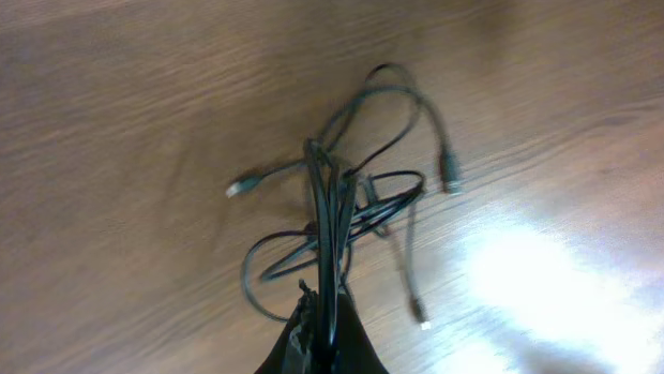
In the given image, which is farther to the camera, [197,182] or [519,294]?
[519,294]

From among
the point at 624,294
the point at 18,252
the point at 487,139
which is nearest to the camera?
the point at 18,252

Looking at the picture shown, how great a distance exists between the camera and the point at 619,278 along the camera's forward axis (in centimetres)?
40.2

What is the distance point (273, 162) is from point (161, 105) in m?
0.105

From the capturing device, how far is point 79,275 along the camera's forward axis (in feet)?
0.896

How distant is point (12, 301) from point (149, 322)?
99mm

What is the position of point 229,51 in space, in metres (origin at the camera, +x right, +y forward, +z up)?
(-0.091, 0.309, 0.120)

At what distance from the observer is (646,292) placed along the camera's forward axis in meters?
0.411

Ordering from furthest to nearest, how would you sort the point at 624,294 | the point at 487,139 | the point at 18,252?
the point at 624,294 → the point at 487,139 → the point at 18,252

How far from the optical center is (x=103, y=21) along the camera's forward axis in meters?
0.286

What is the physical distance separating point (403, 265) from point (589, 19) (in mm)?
367

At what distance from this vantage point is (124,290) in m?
0.280

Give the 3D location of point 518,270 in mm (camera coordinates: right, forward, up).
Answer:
(200, 370, -89)

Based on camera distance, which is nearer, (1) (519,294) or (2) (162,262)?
(2) (162,262)

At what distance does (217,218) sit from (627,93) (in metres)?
0.490

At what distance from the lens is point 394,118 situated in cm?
34.3

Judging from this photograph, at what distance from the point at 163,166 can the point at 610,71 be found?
1.657 ft

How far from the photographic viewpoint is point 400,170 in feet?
1.121

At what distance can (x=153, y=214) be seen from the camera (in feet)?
0.945

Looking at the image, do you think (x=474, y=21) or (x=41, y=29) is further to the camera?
(x=474, y=21)

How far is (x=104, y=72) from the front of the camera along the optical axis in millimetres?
284

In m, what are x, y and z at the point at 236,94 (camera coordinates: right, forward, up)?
(-0.085, 0.308, 0.082)

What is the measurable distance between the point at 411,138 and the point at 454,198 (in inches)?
2.99
